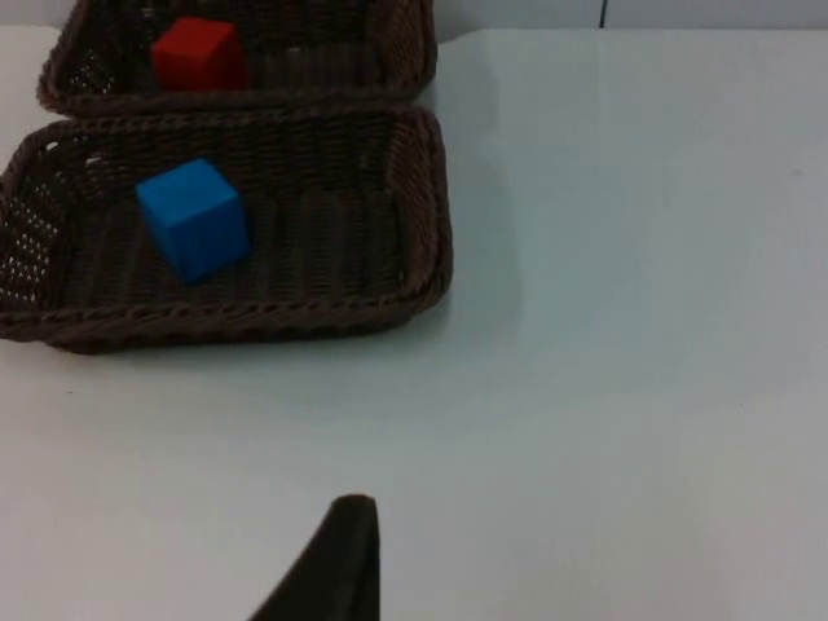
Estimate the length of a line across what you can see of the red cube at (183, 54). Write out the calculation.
True size ~ 7.1 cm
Opposite edges: (150, 54), (243, 54)
Size in pixels = 243 - 150 = 93 px
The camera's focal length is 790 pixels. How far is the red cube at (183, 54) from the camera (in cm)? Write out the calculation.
Distance = focal length * true size / size in pixels = 790 * 7.1 / 93 = 60.3 cm
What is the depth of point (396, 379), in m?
0.486
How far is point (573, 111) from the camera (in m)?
0.650
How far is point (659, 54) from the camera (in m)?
0.696
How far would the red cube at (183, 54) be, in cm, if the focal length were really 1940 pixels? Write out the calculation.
Distance = focal length * true size / size in pixels = 1940 * 7.1 / 93 = 148.1 cm
